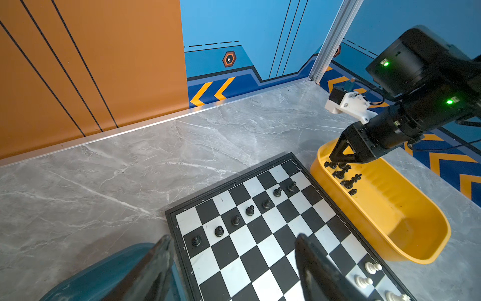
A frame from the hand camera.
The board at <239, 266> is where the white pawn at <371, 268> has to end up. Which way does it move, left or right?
left
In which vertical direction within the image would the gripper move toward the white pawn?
down
